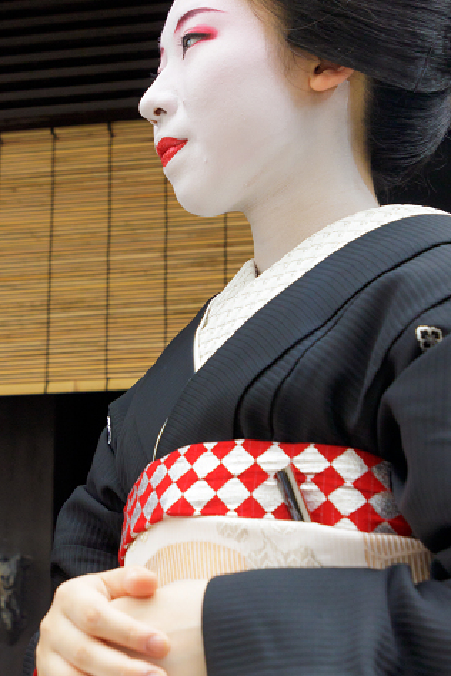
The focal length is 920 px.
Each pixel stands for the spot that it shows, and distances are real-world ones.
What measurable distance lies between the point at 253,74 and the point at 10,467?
7.12 feet

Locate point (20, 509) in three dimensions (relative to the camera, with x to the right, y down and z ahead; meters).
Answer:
(-0.69, 0.58, 3.09)

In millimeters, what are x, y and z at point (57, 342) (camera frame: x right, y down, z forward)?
(-518, 15, 2836)

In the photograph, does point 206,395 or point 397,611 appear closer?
point 397,611

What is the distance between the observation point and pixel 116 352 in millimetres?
2779

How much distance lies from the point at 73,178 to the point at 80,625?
2.22m

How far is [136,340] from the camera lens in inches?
109

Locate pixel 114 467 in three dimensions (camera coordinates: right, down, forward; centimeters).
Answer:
(-17, 20, 143)

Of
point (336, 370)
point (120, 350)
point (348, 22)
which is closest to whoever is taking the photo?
point (336, 370)

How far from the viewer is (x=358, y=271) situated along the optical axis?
1.13 metres

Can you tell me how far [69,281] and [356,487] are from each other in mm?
1964

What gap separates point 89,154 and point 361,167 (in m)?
1.71

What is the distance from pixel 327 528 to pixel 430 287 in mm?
298

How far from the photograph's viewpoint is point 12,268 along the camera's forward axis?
9.64 feet

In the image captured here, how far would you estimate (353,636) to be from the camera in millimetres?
872

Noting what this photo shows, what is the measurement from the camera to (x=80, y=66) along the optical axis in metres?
2.94

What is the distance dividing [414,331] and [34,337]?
6.57 ft

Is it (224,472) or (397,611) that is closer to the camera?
(397,611)

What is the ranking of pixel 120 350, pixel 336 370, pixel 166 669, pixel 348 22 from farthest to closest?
1. pixel 120 350
2. pixel 348 22
3. pixel 336 370
4. pixel 166 669

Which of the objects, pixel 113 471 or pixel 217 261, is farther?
pixel 217 261

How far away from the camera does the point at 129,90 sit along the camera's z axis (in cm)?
289

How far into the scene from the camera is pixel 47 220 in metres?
2.94

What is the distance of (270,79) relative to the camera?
50.9 inches
